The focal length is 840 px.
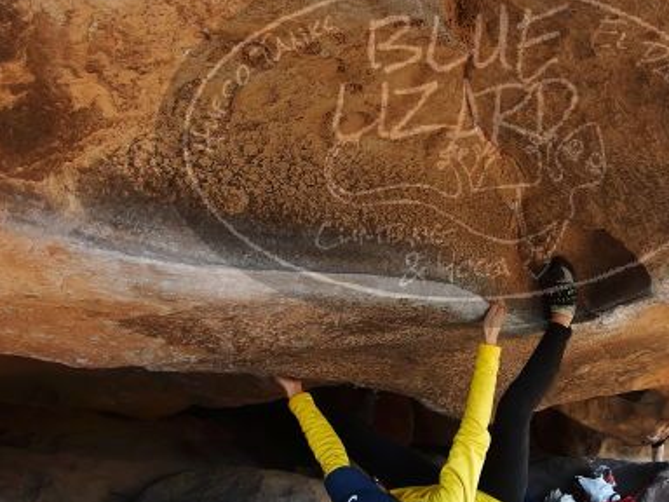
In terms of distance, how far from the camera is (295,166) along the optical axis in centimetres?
269

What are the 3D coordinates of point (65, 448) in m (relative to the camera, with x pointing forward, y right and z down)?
(4.44, -1.35, 1.01)

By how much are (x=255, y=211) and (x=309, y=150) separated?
26 centimetres

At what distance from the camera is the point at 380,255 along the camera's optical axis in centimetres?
293

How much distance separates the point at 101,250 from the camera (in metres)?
2.46

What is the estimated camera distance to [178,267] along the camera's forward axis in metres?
2.56

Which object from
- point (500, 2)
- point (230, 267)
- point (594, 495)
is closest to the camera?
point (500, 2)

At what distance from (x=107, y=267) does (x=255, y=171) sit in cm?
52

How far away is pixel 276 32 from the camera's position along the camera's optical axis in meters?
2.29

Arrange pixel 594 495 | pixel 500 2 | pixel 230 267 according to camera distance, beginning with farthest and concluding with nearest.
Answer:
pixel 594 495
pixel 230 267
pixel 500 2

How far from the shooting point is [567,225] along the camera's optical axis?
3050 millimetres

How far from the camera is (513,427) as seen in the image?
301 cm

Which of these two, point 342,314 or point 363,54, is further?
point 342,314

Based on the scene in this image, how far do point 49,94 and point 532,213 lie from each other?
65.5 inches

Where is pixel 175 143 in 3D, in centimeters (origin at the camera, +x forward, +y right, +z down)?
(251, -44, -30)

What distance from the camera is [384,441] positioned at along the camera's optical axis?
11.5ft

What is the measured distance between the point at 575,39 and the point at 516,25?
17 centimetres

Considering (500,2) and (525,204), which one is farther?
(525,204)

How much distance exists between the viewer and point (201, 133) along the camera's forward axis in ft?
8.25

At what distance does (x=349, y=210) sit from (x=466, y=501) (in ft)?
3.41

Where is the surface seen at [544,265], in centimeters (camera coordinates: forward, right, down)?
(317, 81, 6)

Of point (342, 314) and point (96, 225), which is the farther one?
point (342, 314)

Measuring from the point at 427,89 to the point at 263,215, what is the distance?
25.6 inches
